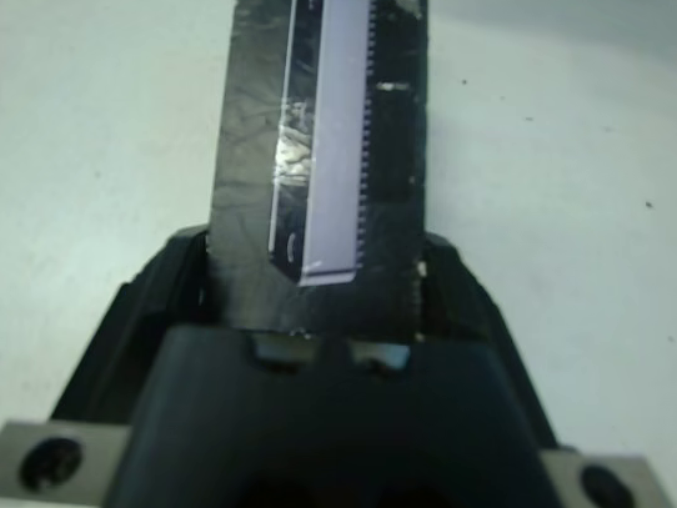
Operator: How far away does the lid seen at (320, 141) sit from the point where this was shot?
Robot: 10.2 centimeters from the camera.
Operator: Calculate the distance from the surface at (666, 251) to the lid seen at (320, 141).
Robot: It comes to 14.9 centimeters.
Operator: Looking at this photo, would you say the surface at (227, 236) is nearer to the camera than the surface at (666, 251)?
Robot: Yes
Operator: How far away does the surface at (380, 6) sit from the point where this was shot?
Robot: I'd estimate 11.4 centimeters.
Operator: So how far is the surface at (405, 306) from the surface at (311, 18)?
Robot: About 8.8 centimeters apart.
